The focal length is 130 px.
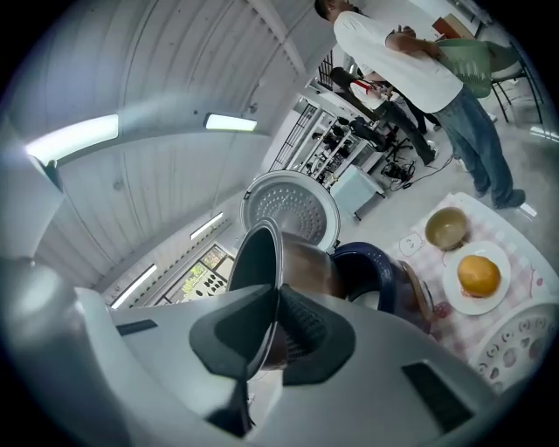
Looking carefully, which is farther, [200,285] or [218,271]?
[218,271]

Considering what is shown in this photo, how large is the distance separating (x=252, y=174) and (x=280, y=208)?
4.114 meters

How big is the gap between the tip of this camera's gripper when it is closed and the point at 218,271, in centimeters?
495.6

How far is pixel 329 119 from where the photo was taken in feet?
8.807

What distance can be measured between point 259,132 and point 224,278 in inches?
185.50

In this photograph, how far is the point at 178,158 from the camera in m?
1.606

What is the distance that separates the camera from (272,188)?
1.050 ft

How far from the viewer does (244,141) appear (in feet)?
9.129

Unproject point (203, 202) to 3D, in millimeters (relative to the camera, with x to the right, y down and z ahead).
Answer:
(-1909, -483, 3095)

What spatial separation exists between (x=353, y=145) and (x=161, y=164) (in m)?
3.829

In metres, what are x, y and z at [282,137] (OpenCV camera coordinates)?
(0.135, -2.937, 4.132)

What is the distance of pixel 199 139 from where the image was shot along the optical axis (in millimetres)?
1691

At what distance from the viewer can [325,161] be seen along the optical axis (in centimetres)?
289.8

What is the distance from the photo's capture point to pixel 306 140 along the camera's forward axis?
3.070 meters

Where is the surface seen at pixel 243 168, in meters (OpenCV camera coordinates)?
(-1.046, -1.591, 3.670)

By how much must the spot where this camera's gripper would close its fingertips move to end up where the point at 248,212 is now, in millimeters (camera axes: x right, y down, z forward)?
(-79, -79, 263)

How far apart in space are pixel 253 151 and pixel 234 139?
1.081 meters

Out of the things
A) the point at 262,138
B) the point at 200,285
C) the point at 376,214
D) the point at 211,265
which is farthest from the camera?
the point at 211,265

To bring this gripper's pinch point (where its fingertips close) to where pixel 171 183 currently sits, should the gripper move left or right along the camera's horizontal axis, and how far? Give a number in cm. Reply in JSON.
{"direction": "left", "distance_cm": 177.3}

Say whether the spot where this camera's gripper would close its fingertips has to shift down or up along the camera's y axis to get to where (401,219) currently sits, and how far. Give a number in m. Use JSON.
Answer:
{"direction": "up", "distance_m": 0.079}

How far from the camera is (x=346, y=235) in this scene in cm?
214.8

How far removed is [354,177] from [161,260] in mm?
4550

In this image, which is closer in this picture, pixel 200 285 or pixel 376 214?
pixel 376 214

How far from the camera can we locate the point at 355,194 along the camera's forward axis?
182.4cm

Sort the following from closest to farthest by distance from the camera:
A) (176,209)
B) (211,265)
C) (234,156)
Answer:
(176,209), (234,156), (211,265)

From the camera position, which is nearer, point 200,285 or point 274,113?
point 274,113

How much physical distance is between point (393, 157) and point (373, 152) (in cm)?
93.4
